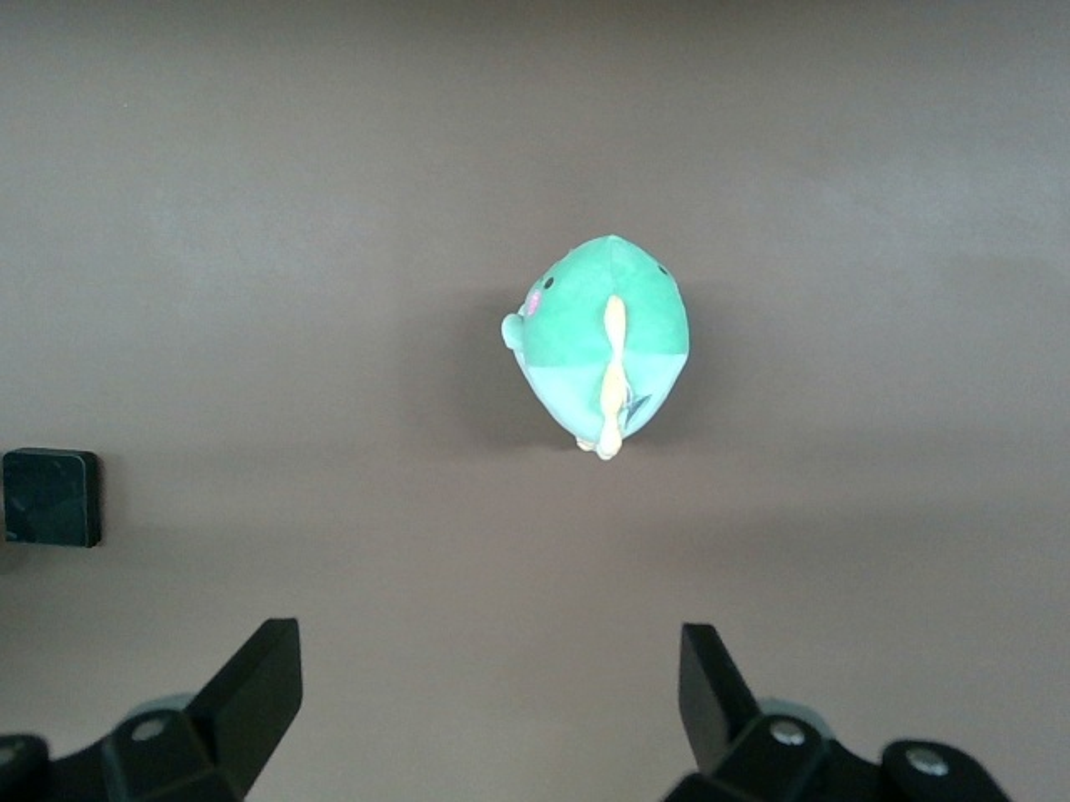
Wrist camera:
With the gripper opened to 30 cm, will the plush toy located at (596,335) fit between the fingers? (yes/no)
yes
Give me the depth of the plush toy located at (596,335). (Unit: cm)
about 36.5 cm
